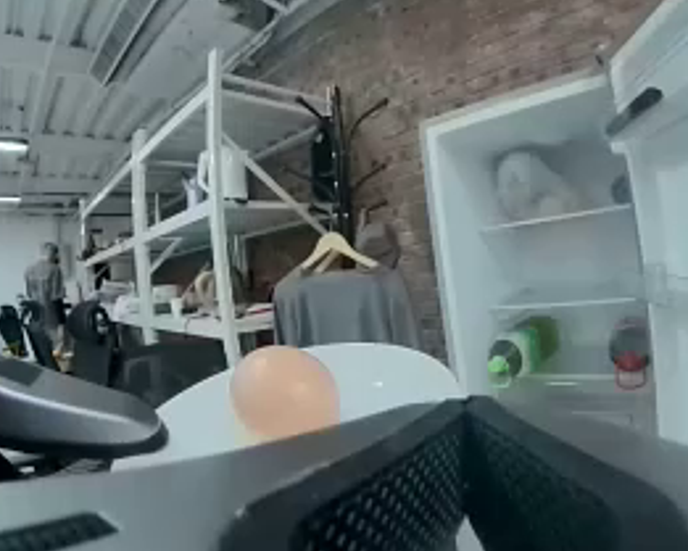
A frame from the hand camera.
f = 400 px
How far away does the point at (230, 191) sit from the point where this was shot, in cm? 159.1 cm
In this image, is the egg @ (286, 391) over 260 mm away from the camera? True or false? False
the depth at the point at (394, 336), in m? 1.151 m
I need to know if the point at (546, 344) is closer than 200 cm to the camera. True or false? True
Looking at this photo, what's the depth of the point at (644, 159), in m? 0.445 m
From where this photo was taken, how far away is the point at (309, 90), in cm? 206.0 cm
